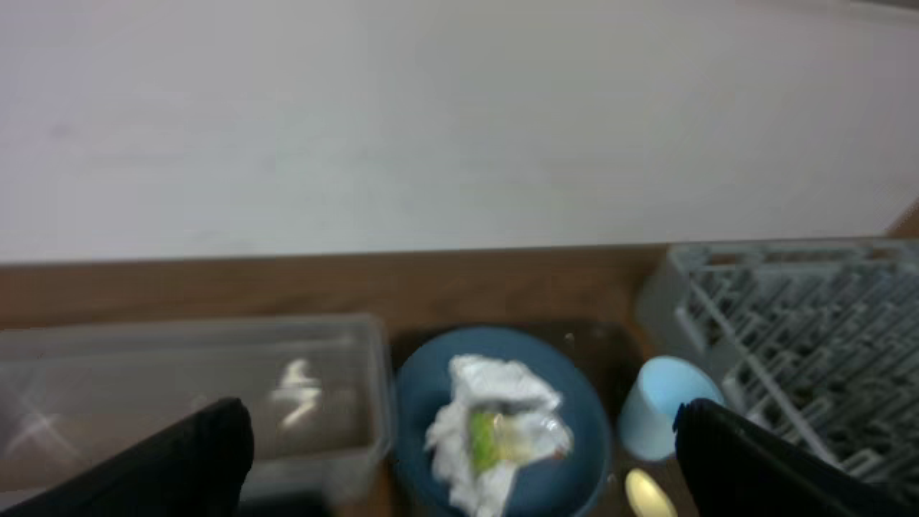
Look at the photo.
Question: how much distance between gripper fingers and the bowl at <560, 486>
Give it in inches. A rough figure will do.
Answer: Approx. 15 inches.

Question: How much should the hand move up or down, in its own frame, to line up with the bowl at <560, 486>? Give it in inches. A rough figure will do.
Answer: Down: 12 inches.

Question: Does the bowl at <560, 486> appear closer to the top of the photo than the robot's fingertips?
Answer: No.

